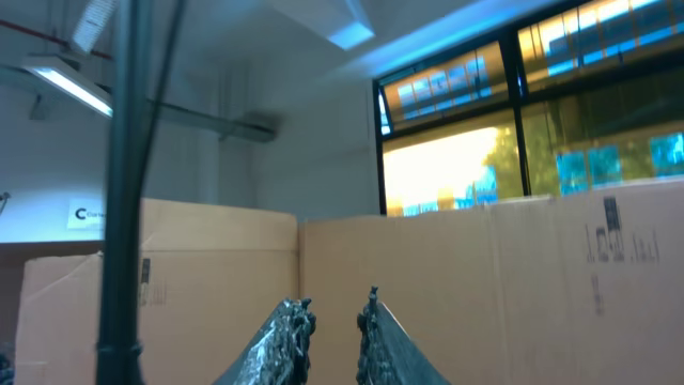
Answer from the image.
* **camera range to the surface at (677, 151):** 83.1in
* **distance from camera to the surface at (238, 39):** 130.1in
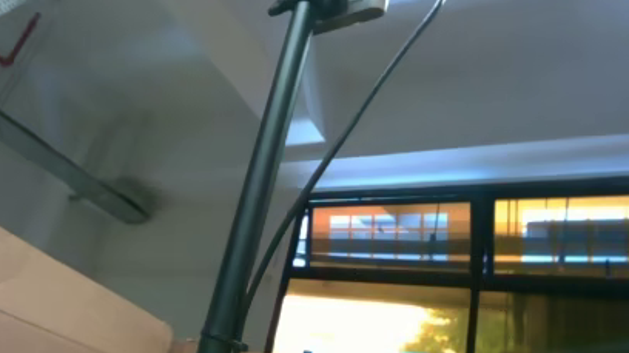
* **camera range to the surface at (48, 208):** 159.0in
* **distance from camera to the surface at (418, 122):** 118.7in
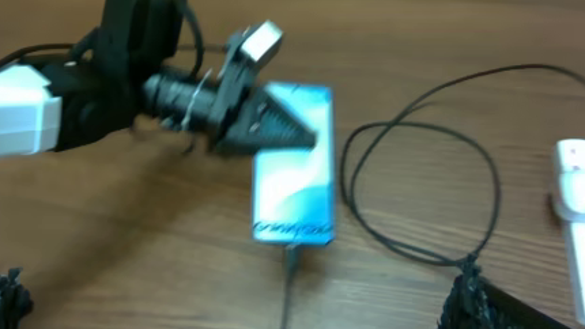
* **camera range to the surface at (543, 148):** 22.9in
* **distance from camera to the surface at (34, 105):** 11.9in
